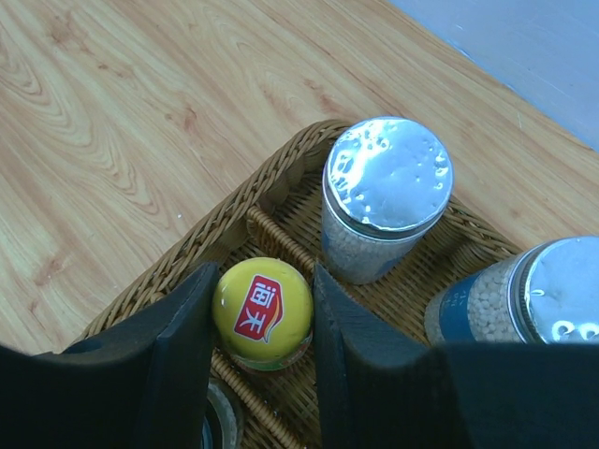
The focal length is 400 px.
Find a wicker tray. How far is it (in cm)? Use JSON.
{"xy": [264, 222], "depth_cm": 27.8}
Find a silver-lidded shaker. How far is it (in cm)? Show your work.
Pixel: (388, 168)
Endpoints: (323, 200), (447, 200)
Span in the image = 447 - 323 = 124 px
Real span: about 5.5 cm
Distance from the camera = focal length * real span / span in the image = 400 * 5.5 / 124 = 17.7 cm
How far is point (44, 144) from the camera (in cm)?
38.1
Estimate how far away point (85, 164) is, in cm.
37.2
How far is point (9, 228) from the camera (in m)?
0.354
